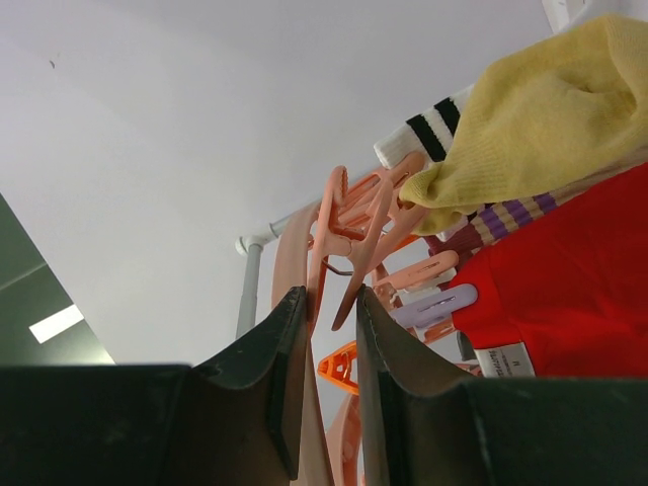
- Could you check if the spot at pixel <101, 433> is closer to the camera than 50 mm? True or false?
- True
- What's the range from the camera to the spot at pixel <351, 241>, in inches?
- Depth: 6.2 in.
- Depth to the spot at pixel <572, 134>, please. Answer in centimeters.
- That's 15.8 cm.
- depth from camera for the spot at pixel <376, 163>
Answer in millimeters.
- Roughly 649 mm.
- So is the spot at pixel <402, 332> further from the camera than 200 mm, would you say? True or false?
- False
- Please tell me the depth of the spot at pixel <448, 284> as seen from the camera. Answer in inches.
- 12.7 in or so.
